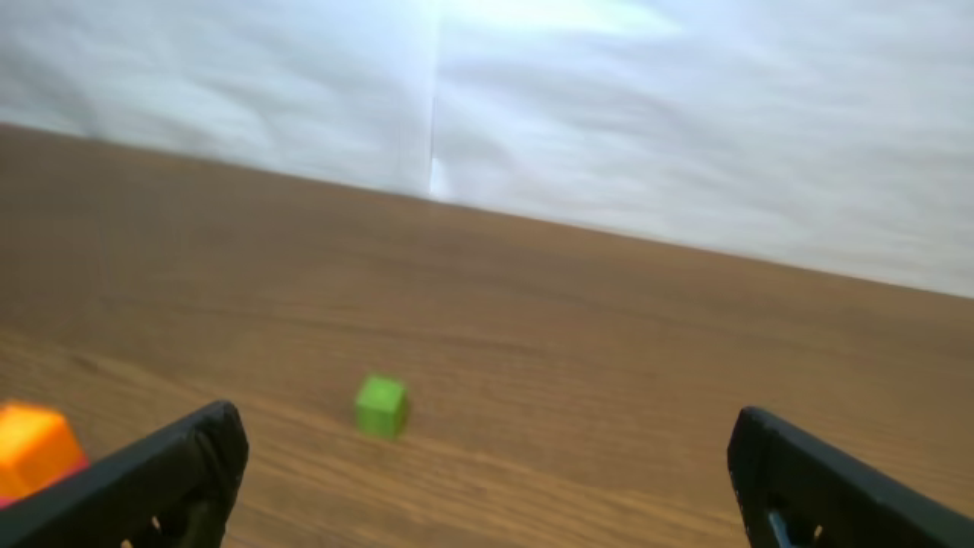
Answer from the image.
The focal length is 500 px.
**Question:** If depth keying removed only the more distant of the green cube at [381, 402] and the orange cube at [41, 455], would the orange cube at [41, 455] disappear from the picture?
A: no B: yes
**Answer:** A: no

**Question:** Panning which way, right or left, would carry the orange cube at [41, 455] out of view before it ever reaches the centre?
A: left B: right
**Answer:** B: right

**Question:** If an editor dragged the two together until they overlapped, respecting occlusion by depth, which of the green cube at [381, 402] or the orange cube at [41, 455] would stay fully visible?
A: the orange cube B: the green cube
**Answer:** A: the orange cube

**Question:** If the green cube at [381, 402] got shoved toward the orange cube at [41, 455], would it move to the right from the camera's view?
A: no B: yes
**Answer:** A: no

